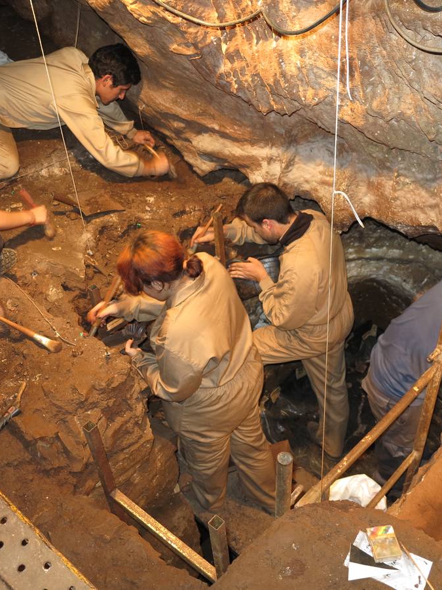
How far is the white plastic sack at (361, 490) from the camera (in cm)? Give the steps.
Edges: (329, 489), (386, 499)
Actual size ~ 39.7 cm
Apparent size = sqrt((386 - 329)**2 + (499 - 489)**2) = 58 px
Focal length ~ 590 px
Depth = focal length * actual size / apparent size = 590 * 39.7 / 58 = 403.8 cm
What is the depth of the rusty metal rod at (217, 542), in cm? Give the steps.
Edges: (214, 515), (223, 574)
Actual size ~ 26.6 cm
Apparent size = sqrt((223 - 214)**2 + (574 - 515)**2) = 60 px
Depth = focal length * actual size / apparent size = 590 * 26.6 / 60 = 261.6 cm
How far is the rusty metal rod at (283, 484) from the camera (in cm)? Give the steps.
Edges: (284, 451), (282, 515)
Actual size ~ 29.2 cm
Apparent size = sqrt((284 - 282)**2 + (515 - 451)**2) = 64 px
Depth = focal length * actual size / apparent size = 590 * 29.2 / 64 = 269.2 cm
